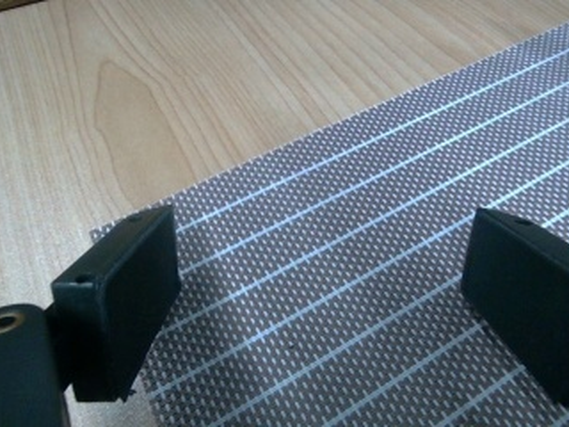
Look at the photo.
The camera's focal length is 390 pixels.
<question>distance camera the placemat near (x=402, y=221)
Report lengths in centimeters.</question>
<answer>Depth: 11.6 cm.</answer>
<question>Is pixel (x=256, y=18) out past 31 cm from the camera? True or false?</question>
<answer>False.</answer>
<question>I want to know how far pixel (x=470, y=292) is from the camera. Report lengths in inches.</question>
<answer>It's roughly 4.0 in from the lens.</answer>
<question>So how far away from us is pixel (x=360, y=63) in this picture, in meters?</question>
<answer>Depth: 0.150 m.</answer>
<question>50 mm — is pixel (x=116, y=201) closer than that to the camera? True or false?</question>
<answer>False.</answer>
